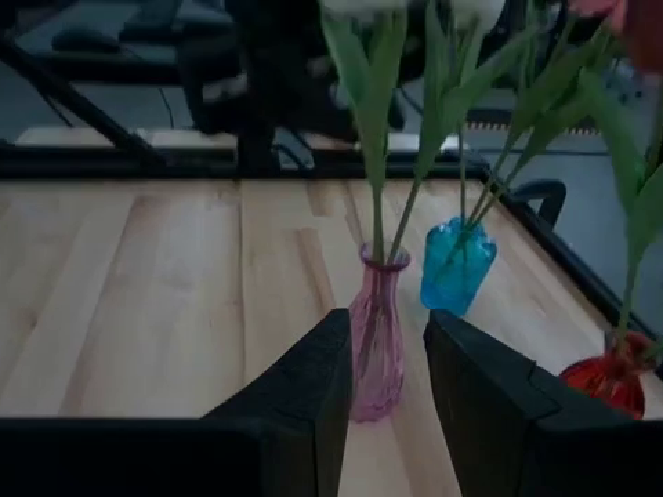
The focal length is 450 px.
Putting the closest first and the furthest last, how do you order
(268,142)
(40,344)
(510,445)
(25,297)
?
(510,445) < (40,344) < (25,297) < (268,142)

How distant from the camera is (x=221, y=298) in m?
0.45

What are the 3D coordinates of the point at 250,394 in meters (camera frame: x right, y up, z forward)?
(-0.011, -0.021, 0.064)

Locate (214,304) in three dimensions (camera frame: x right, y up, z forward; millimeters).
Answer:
(-113, -54, 442)

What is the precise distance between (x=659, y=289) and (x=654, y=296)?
0.07 m

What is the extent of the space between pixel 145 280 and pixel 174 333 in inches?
3.21

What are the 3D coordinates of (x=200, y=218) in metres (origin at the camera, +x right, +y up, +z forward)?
(-0.159, 0.036, 0.557)

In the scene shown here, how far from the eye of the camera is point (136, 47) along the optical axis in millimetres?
924

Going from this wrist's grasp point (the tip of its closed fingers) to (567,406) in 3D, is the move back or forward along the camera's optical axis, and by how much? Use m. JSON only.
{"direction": "back", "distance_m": 0.048}

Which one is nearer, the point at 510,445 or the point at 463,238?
the point at 510,445

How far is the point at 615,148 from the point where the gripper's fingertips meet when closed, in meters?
0.19

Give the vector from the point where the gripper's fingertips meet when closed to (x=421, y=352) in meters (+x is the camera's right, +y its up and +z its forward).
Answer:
(0.069, -0.078, 0.305)

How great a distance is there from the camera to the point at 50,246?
0.49m

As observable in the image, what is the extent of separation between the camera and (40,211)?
543 mm

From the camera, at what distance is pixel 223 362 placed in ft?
1.27

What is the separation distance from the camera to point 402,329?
43.4 cm

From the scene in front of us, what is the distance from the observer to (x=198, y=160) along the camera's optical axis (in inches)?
25.44

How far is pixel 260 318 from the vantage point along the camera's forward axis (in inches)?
16.99

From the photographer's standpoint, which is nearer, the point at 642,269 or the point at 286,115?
the point at 286,115

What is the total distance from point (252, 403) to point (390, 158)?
2.289ft

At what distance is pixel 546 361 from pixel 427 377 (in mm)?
122

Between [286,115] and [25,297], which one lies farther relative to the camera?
[25,297]

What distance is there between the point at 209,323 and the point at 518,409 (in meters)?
0.39

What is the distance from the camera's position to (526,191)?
63.6 centimetres

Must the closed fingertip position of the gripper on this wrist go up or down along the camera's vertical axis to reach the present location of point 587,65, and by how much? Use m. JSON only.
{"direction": "up", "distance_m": 0.136}

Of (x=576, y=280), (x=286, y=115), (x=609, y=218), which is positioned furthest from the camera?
(x=609, y=218)

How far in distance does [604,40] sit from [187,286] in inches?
15.85
